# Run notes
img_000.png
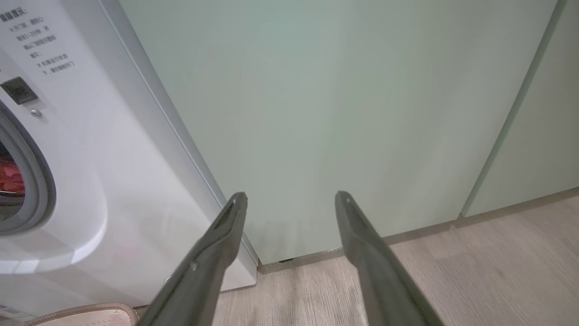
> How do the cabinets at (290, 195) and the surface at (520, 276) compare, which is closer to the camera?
cabinets at (290, 195)
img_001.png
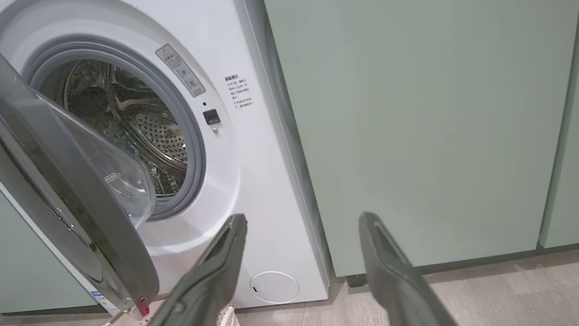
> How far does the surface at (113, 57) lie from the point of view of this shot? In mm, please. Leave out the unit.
473
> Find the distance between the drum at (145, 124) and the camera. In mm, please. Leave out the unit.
569
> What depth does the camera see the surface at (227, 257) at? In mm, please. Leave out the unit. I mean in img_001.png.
85
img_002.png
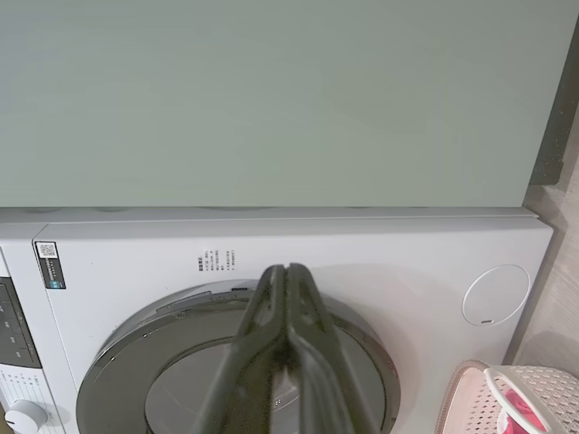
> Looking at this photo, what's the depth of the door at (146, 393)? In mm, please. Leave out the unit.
547
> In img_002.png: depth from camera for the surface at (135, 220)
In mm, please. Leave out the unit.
488
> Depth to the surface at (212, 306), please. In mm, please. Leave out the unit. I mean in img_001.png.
73
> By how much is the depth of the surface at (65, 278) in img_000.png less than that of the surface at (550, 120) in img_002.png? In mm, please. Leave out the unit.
135
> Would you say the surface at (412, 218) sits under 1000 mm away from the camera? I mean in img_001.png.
Yes.
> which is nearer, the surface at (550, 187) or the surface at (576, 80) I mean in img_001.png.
surface at (576, 80)
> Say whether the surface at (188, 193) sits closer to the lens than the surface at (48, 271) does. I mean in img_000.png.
Yes.
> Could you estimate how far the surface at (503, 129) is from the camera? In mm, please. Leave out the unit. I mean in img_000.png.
322
